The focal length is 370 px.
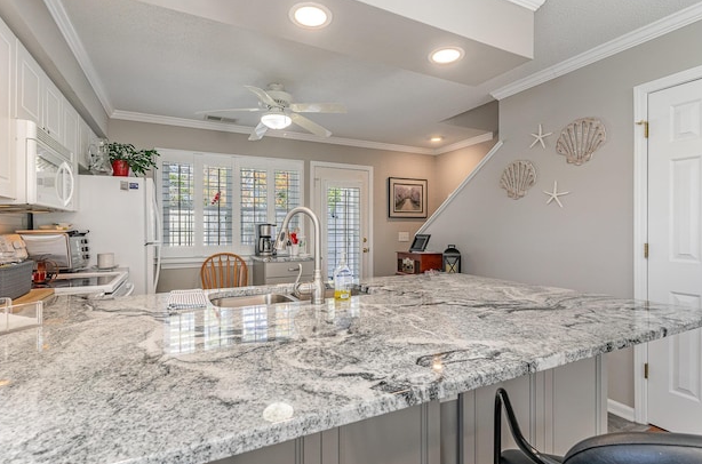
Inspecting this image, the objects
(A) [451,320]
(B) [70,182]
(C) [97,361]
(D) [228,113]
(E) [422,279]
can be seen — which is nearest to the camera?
(C) [97,361]

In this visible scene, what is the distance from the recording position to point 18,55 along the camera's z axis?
1844 mm

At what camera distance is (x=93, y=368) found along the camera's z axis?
2.51ft

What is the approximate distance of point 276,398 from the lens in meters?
0.64

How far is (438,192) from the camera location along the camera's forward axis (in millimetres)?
5637

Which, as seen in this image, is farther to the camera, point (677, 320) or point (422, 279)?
point (422, 279)

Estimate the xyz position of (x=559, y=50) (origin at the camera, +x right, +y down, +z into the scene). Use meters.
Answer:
(1.45, -1.26, 2.55)

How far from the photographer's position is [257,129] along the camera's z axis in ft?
10.3

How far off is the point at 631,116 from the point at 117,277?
11.9 feet

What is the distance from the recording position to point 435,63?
201 cm

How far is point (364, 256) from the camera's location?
5.16 metres

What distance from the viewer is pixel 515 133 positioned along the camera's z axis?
3178 millimetres

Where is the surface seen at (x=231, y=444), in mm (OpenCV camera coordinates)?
(-171, 303, 525)

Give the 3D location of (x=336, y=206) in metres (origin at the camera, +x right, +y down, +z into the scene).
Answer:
(-0.20, -0.35, 4.99)

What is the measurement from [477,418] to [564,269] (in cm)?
204

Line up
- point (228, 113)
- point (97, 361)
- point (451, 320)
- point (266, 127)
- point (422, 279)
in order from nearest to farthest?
1. point (97, 361)
2. point (451, 320)
3. point (422, 279)
4. point (266, 127)
5. point (228, 113)

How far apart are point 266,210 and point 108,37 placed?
250 cm

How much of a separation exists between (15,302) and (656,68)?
3.74 metres

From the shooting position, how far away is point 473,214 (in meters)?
3.60

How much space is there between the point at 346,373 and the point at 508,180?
2918 mm

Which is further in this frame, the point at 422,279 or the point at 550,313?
the point at 422,279

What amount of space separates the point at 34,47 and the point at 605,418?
3.23m
